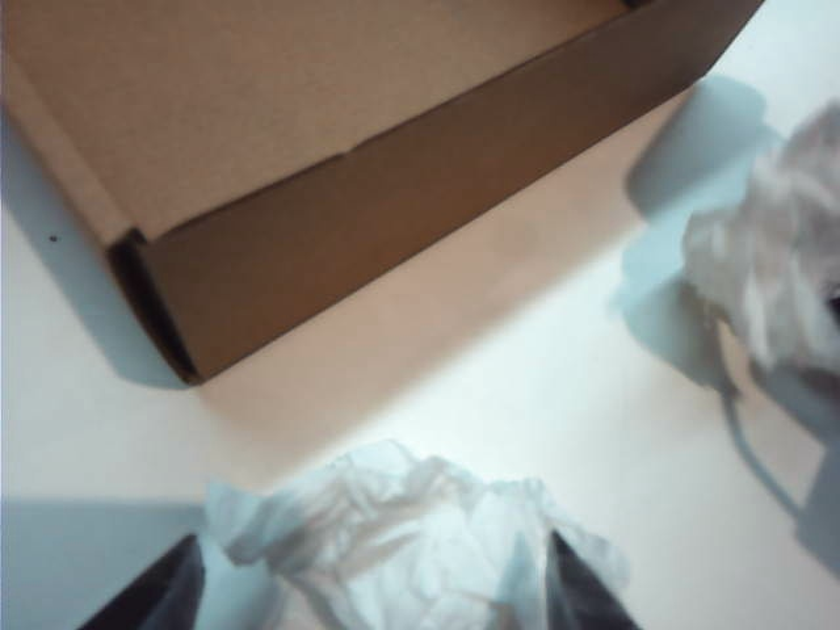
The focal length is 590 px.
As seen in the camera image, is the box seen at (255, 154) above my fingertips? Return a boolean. True.
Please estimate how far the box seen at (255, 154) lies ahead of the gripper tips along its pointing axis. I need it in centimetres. Roughly 10.0 centimetres ahead of the tips.
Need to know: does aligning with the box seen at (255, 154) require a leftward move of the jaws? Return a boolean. True
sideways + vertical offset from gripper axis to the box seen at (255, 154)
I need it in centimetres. Shift 4.0 centimetres left and 3.9 centimetres up.
